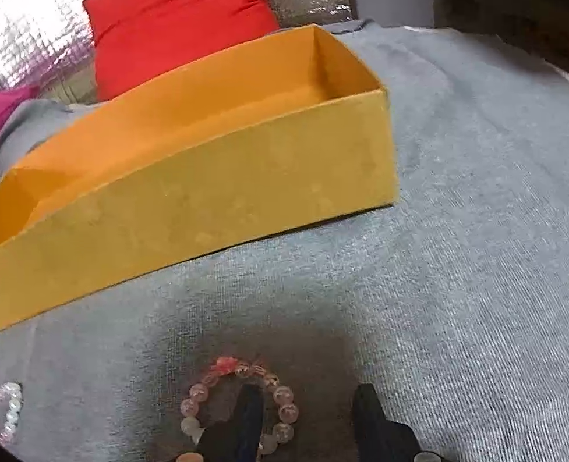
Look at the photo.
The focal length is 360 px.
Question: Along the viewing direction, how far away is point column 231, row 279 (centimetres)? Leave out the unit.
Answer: 17.3

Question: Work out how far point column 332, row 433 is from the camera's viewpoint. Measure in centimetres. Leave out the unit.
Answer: 10.9

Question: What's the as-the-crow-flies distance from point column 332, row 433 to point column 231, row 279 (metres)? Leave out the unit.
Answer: 0.090

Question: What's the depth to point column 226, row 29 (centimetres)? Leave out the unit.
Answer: 61.5

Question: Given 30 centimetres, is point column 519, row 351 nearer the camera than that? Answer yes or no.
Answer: Yes

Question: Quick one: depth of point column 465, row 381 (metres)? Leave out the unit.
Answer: 0.109

